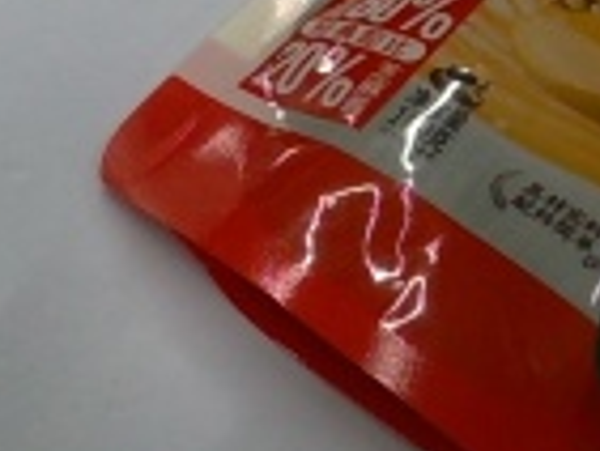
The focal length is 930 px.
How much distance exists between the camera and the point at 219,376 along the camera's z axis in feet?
0.426

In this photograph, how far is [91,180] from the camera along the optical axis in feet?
0.464

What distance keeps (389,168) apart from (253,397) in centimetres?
3.6

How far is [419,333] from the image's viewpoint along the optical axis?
11.6 centimetres

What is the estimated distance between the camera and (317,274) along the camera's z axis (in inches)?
4.70

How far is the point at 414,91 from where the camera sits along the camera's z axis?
129 mm

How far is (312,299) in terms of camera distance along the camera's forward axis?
0.387ft

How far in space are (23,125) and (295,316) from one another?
0.191ft

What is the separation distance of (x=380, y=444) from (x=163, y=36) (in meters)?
0.075

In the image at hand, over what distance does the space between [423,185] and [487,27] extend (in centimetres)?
2.7

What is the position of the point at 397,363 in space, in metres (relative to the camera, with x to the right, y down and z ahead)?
(0.011, 0.016, 0.115)

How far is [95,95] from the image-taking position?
14.9 centimetres

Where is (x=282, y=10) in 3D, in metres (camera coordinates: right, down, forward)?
(-0.003, -0.034, 0.150)

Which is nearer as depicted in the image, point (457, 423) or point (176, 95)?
point (457, 423)

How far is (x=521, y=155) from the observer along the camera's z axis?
4.92 inches

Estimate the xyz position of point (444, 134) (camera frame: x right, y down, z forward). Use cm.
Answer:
(1.8, -1.2, 12.6)

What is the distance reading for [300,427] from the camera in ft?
0.420

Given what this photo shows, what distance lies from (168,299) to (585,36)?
2.64 inches

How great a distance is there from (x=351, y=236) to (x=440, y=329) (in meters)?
0.016

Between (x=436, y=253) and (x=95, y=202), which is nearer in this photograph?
(x=436, y=253)
